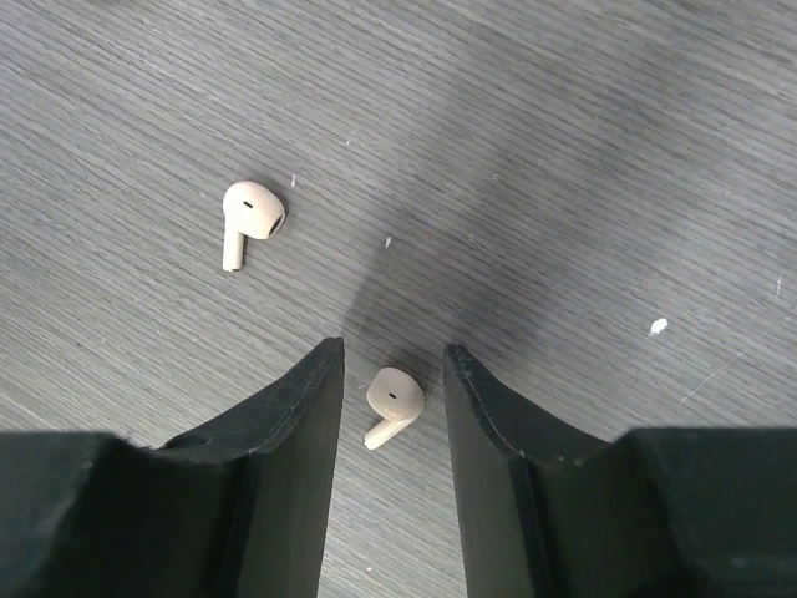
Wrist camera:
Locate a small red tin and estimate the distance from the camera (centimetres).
no small red tin visible
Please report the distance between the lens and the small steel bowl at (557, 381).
can't see any small steel bowl
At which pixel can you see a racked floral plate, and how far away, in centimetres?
not visible
